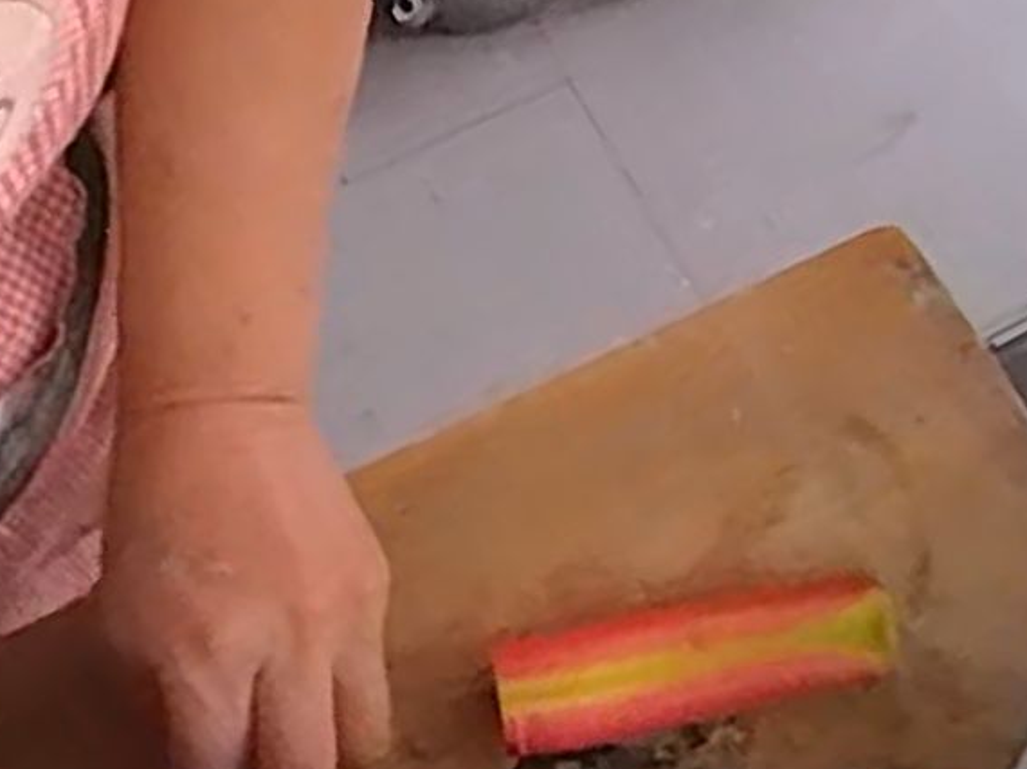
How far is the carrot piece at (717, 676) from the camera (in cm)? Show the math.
Edge pixels: (496, 704), (893, 618)
Real size: about 13.0 cm
Apparent size = sqrt((893 - 496)^2 + (704 - 618)^2) = 406 px
Focal length: about 1420 px
Depth = focal length * real size / apparent size = 1420 * 13.0 / 406 = 45.5 cm
